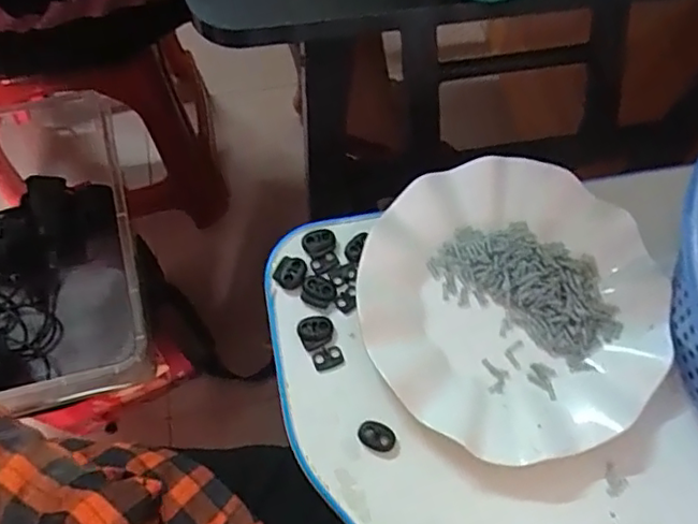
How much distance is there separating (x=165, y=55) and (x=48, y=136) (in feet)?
0.867

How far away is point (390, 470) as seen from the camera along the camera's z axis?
36.3 cm

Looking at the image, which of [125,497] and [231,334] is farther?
[231,334]

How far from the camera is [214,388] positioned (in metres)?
1.038

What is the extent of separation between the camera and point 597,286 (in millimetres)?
403

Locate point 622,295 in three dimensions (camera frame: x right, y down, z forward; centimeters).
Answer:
(17.2, 2.1, 40.3)

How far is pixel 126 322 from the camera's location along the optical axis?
716mm

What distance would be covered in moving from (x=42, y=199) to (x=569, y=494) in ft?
2.012

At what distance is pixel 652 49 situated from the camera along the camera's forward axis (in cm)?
77.4

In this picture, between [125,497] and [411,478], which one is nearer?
[125,497]

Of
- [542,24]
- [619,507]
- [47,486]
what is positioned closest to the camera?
[47,486]

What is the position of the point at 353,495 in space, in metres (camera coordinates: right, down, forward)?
(0.003, 0.131, 0.359)

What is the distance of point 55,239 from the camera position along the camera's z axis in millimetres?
729

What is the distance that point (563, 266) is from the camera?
1.307ft

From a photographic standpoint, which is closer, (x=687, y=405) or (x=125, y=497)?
(x=125, y=497)

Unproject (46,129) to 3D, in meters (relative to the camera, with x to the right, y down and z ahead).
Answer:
(-0.554, -0.243, 1.177)

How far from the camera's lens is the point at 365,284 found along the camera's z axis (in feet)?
1.280

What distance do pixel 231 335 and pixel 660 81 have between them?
0.739m

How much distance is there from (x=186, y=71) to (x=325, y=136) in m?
0.761

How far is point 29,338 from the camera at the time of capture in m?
0.702

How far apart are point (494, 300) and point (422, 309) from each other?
4.7cm

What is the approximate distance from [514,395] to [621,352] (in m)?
0.069

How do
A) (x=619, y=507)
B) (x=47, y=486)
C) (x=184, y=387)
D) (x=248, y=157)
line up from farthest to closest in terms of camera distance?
(x=248, y=157)
(x=184, y=387)
(x=619, y=507)
(x=47, y=486)
